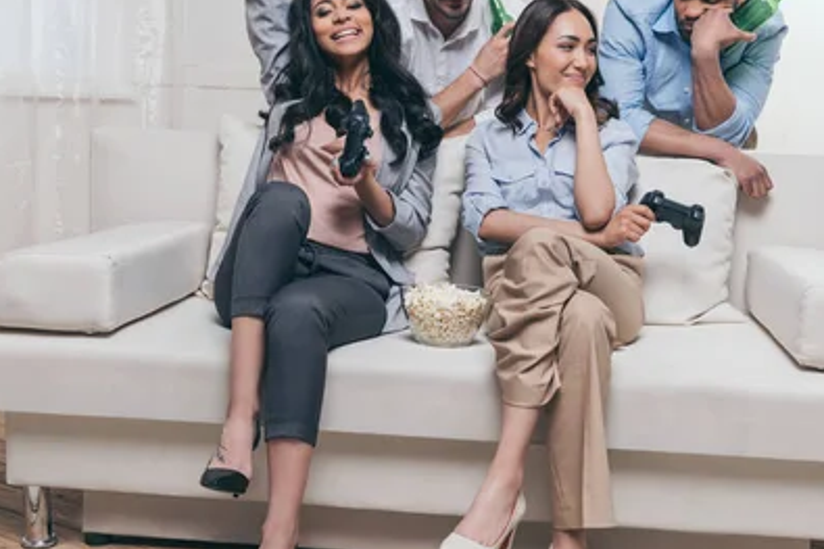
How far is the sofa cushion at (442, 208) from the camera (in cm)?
222.1
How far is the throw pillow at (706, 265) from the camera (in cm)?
220.5
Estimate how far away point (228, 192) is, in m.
2.307
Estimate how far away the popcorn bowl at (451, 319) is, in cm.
190.4
